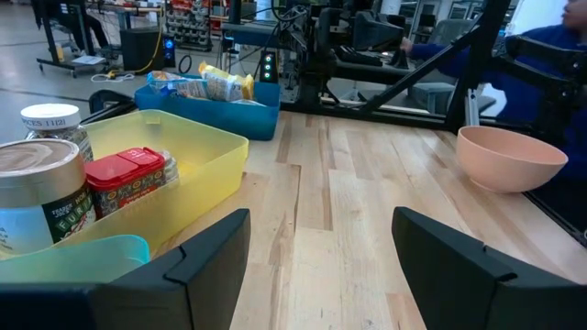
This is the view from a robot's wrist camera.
Query: Advance the TCP 34 cm along its approach direction: would it remain short of the red-lidded spice tin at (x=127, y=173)? Write 1 for yes and 0 for no.
Result: 0
Query: What does the arm have to do, in the gripper's frame, to bring its fingertips to the small jar at (x=51, y=119)? (Unit: cm) Use a full sentence.
Result: The small jar at (x=51, y=119) is 24.0 cm left, 0.4 cm up and 17.7 cm forward.
Query: If the gripper were to line up with the red-lidded spice tin, would it shift left or right? Tell me briefly.
Result: Should be left.
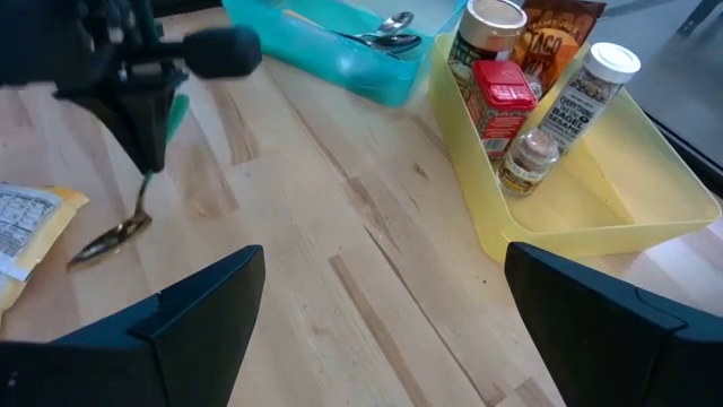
Query: Advance the TCP 50 cm along its approach direction: would it remain short of the yellow tray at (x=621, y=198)? Write 1 for yes and 0 for no.
Result: 0
Query: What does the arm have to do, in the gripper's frame, to bring its fingertips to the red carton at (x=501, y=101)? (Unit: cm) Use a full sentence.
Result: The red carton is 11.1 cm right, 2.5 cm up and 23.7 cm forward.
Query: If the gripper were to line up with the bottle at (x=611, y=62), would it shift left or right? Tell me briefly.
Result: Should be right.
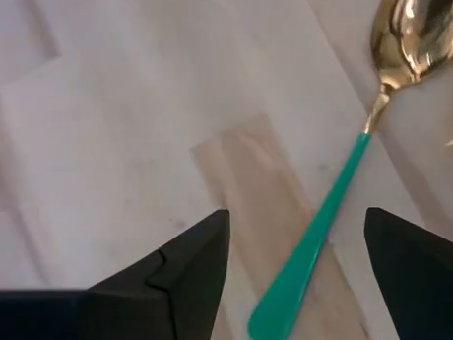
Query: Advance the TCP 10 cm along its approach direction: would it remain short of the gold spoon? Write 1 for yes and 0 for no.
Result: 0
Query: If the gripper were to line up with the gold spoon, would it shift left or right? Tell me briefly.
Result: Should be right.
